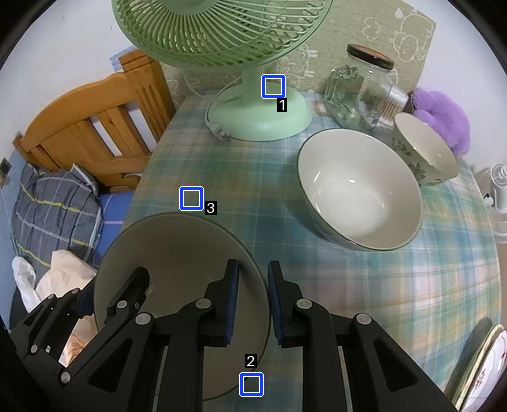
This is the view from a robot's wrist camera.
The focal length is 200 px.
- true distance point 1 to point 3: 26.0 cm
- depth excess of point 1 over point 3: 8.2 cm
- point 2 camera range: 12.9 cm
